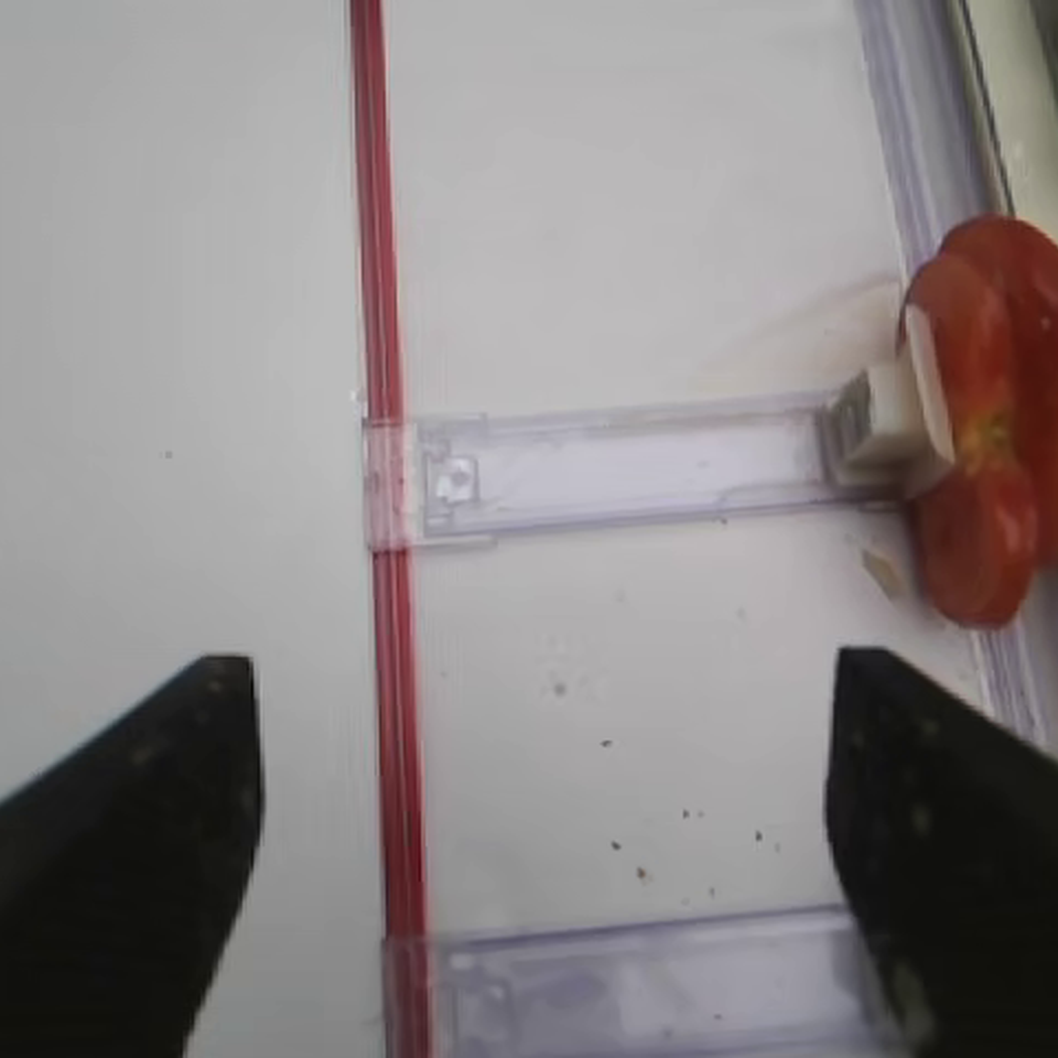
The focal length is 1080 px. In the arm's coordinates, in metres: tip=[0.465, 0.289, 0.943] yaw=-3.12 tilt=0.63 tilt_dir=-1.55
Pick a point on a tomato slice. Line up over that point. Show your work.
Tomato slice: pixel (973, 523)
Where the gripper would land: (535, 746)
Gap right in the picture ≈ 0.105 m
Gap up in the picture ≈ 0.051 m
Picture right, in the arm's axes = (cos(yaw), sin(yaw)) = (cos(-3.12), sin(-3.12)) = (-1.000, -0.022)
Picture up, in the arm's axes = (-sin(yaw), cos(yaw)) = (0.022, -1.000)
Move = gap right × picture right + gap up × picture up = 0.105 × (-1.000, -0.022) + 0.051 × (0.022, -1.000) = (-0.104, -0.053) m
Goal = tip + move = (0.465, 0.289) + (-0.104, -0.053) = (0.361, 0.236) m
Length of the move = √((-0.104)² + (-0.053)²) = 0.117 m
Already lined up (within 0.02 m)? 0.117 ≥ 0.02, so no
